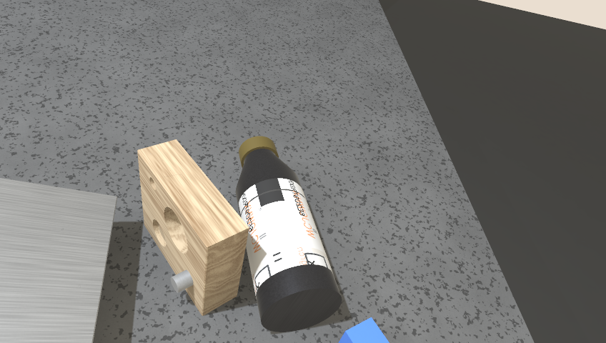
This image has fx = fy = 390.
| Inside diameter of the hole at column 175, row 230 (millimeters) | 28 mm |
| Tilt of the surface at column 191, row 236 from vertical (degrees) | 0 deg |
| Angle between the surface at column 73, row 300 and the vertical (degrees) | 75 deg |
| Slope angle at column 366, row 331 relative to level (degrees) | 0 deg |
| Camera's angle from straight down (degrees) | 50 deg |
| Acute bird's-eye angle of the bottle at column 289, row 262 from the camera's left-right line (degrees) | 75 deg |
